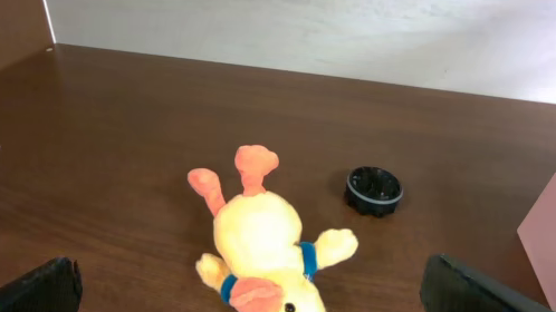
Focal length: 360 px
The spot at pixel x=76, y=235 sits 30.4 centimetres from the camera.
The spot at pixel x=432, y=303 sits 9.5 centimetres from the camera.
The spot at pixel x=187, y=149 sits 41.7 centimetres from the camera.
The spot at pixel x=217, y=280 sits 26.1 centimetres from the camera.
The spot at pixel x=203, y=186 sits 27.8 centimetres from the camera.
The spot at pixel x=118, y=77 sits 56.7 centimetres from the camera.
